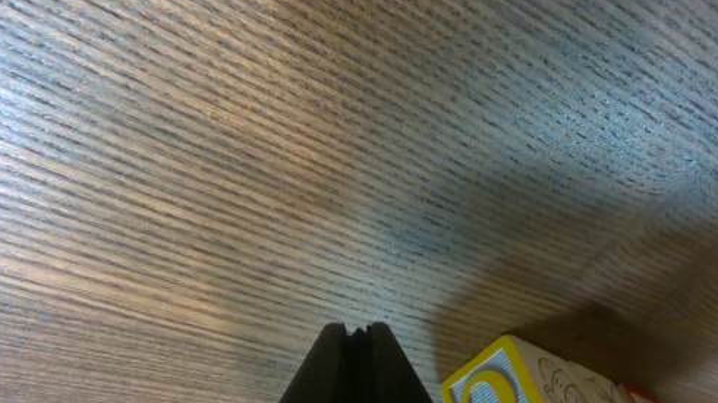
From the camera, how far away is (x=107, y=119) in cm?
8.7

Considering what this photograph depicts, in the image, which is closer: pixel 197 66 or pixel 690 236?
pixel 197 66

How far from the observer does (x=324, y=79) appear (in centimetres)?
8.8

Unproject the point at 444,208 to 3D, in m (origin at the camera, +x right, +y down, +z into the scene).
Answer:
(0.020, 0.002, 0.111)

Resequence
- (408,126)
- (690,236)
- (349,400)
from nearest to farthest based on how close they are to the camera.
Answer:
(349,400), (408,126), (690,236)

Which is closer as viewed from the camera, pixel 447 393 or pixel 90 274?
pixel 90 274

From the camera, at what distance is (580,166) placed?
109mm

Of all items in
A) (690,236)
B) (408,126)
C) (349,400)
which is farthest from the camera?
(690,236)

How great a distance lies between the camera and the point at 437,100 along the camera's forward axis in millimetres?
94

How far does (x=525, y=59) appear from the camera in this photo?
0.09 metres

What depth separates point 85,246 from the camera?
0.10 metres

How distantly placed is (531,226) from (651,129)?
0.04 meters

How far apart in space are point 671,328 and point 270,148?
142mm

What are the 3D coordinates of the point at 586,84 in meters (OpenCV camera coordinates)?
(0.047, -0.024, 0.096)

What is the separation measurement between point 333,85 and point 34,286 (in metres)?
0.08

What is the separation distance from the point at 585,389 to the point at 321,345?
9.8 cm

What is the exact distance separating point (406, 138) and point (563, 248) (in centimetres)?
5.7

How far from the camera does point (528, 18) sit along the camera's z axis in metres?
0.09

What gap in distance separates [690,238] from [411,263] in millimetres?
79

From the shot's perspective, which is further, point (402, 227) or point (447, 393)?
point (447, 393)

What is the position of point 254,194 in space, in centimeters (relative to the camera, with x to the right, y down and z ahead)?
(-2.2, -0.2, 10.1)

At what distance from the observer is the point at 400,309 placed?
12.9 cm

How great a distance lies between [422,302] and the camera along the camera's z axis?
5.05 inches
